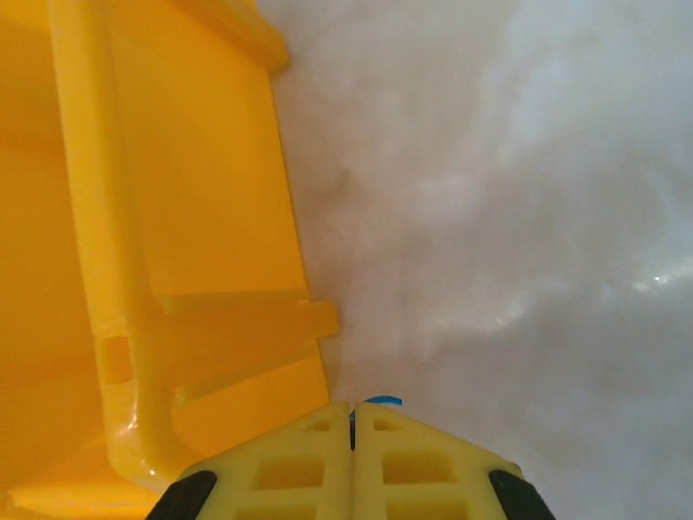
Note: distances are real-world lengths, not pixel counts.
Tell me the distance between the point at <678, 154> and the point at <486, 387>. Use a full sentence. The distance of the point at <678, 154> from the point at <486, 387> is about 2.9 inches.
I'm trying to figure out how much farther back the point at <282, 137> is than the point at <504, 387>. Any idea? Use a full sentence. The point at <282, 137> sits deeper in the scene than the point at <504, 387>, by 1.2 inches.
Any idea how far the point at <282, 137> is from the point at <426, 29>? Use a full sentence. The segment joining the point at <282, 137> and the point at <426, 29> has a length of 2.2 inches.
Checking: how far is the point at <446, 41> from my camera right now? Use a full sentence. The depth at the point at <446, 41> is 4.8 inches.
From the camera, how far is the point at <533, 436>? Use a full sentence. The z-distance from the camera to the point at <533, 436> is 4.3 inches.
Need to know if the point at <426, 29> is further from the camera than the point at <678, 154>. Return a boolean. True
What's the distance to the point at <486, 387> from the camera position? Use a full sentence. The point at <486, 387> sits 4.5 inches from the camera.
